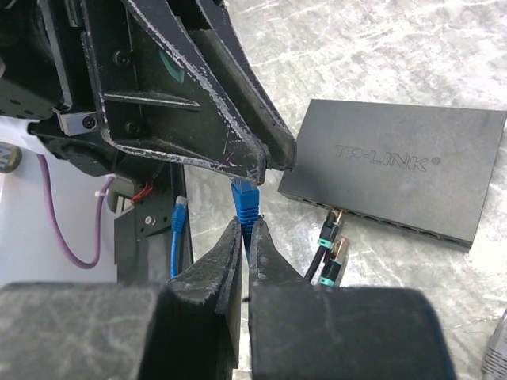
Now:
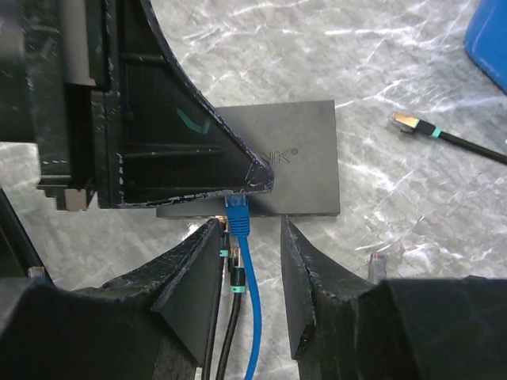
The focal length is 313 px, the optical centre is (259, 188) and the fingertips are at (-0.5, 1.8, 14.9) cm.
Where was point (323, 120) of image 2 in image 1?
[485, 132]
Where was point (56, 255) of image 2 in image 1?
[198, 202]
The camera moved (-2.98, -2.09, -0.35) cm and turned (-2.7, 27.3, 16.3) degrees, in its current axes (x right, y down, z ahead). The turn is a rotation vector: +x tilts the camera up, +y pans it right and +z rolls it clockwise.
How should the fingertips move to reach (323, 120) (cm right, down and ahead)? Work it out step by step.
Same point in image 1: (485, 132)
Lens distortion: small
With the camera's turn undone = (485, 132) rotated by (2.7, -27.3, -16.3) degrees = (288, 95)
Shift in x = 288 − 323 = -35 px
Pixels from centre = 288 − 259 = 29 px
Depth = (focal length × move right − pixels from centre × move ahead) ÷ shift = (313 × (-2.98) − 29 × (-0.35)) ÷ (-35) = (-932.74 − (-10.15)) ÷ (-35) = -922.59 ÷ (-35) = 26.4 cm
Right of the camera = (x − centre x) × depth ÷ focal length = (323 − 259) × 26.4 ÷ 313 = 5.4 cm
Down from the camera = (y − centre y) × depth ÷ focal length = (120 − 188) × 26.4 ÷ 313 = -5.7 cm
From the fingertips = (right, down, depth) − fingertips = (5.4, -5.7, 26.4) − (-0.5, 1.8, 14.9) = (5.9, -7.5, 11.5) cm
Between the fingers? no
